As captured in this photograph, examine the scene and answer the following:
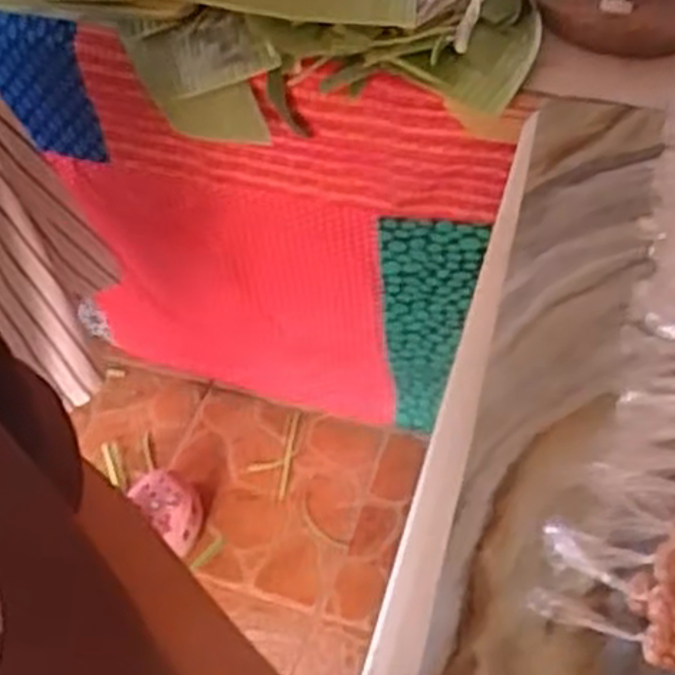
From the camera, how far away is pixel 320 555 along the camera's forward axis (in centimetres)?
142.8

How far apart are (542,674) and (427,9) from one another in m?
0.604

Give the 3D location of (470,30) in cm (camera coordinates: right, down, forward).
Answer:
(12.6, -29.0, 93.8)

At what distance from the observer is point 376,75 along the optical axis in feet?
3.120

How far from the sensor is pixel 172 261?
4.358ft

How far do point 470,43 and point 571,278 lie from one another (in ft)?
0.977

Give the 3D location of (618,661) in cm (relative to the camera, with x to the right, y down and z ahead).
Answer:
(15.7, 18.0, 58.2)

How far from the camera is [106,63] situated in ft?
3.445

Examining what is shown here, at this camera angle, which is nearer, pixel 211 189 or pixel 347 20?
pixel 347 20

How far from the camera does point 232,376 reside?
4.924ft

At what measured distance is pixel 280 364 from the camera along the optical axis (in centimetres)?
143.4

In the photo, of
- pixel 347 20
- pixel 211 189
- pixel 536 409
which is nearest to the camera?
pixel 536 409

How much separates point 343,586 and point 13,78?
2.515 ft

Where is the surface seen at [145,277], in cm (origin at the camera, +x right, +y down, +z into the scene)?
(-25.8, -8.2, 137.4)

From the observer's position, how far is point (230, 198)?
1.178m

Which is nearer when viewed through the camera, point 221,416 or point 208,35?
point 208,35

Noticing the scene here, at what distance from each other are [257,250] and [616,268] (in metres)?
0.588

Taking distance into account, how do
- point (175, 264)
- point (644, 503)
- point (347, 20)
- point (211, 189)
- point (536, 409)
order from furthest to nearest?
point (175, 264) → point (211, 189) → point (347, 20) → point (536, 409) → point (644, 503)

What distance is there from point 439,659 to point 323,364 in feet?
2.692

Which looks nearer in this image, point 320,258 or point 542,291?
point 542,291

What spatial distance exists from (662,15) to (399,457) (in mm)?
755

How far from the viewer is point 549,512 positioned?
632mm

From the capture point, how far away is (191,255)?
1304mm
